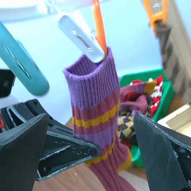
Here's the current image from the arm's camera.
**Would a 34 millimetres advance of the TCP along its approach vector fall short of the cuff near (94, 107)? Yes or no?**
no

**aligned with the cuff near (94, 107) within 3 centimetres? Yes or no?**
yes

